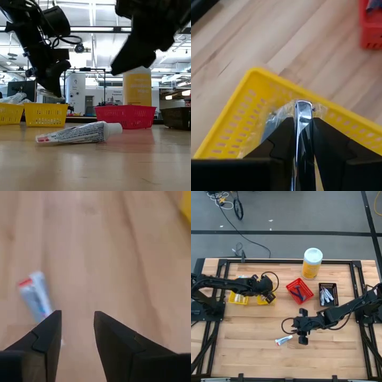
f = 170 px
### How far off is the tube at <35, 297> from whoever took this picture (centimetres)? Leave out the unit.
20.6

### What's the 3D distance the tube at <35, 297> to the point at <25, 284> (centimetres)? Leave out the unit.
2.6

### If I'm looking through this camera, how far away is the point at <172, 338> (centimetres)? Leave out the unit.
20.9

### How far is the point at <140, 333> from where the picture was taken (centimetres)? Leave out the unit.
20.8

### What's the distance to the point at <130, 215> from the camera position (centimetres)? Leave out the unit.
28.5

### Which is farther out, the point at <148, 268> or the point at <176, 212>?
point at <176, 212>

